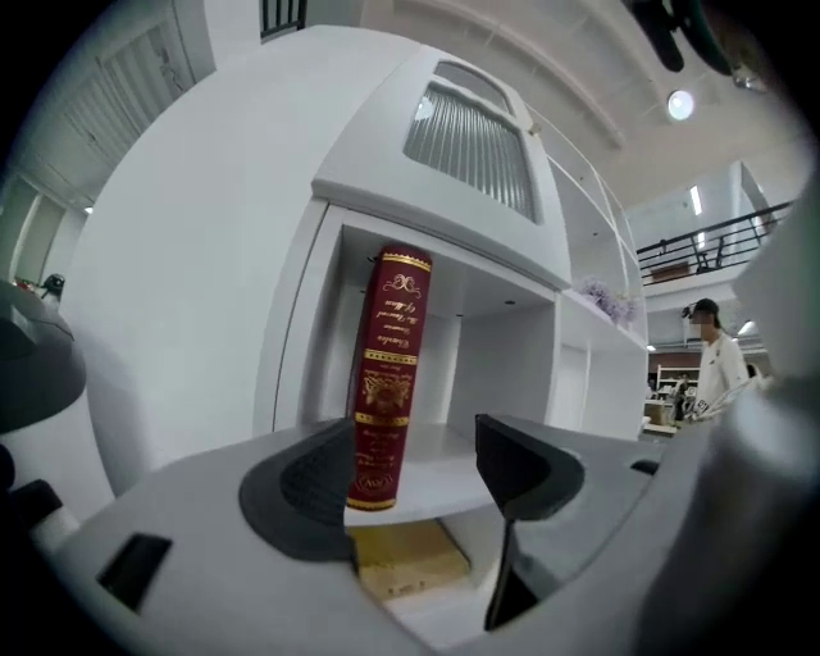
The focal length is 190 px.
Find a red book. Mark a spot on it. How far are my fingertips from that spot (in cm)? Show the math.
Where the fingertips would meet: at (425, 414), depth ≈ 11.0 cm
Red book: at (400, 283), depth ≈ 14.7 cm
Ahead = object depth - fingertip depth = 14.7 - 11.0 = 3.7 cm
Right of the fingertips ≈ -1.7 cm
Down from the fingertips ≈ -8.6 cm
Straight-line distance = √(ahead² + right² + down²) = √(3.7² + (-1.7)² + (-8.6)²) = 9.5 cm
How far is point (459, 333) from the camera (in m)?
0.417
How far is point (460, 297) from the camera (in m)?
0.267
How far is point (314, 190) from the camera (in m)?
0.122
